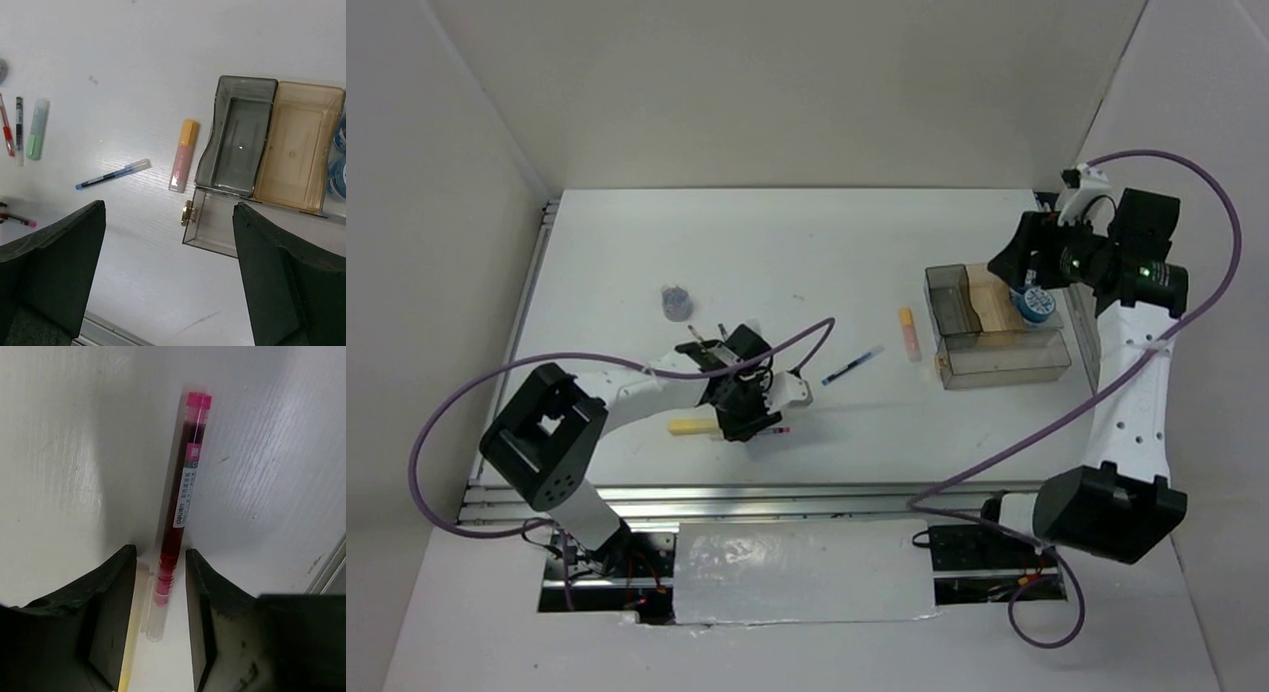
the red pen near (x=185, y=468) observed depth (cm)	12.2
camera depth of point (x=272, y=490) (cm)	13.6
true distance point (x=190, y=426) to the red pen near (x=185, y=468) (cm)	1.8
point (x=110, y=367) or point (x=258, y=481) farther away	point (x=258, y=481)
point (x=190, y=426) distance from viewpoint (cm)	11.6
